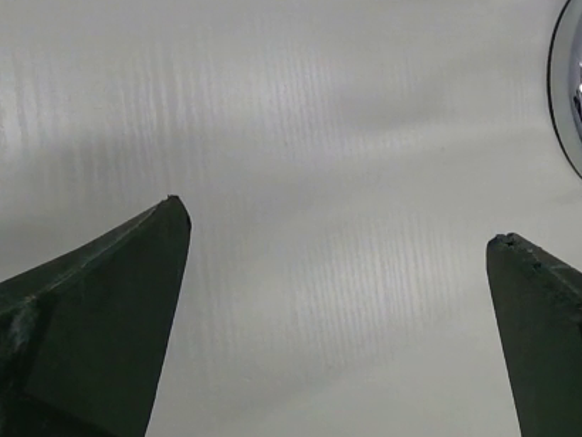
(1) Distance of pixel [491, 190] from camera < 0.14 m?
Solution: No.
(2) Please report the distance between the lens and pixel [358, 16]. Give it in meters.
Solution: 0.256
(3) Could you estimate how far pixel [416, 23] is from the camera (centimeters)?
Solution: 26.8
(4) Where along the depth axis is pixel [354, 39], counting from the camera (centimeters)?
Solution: 25.6
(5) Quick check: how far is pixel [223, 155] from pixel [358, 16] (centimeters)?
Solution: 9.3
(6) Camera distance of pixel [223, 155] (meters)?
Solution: 0.240
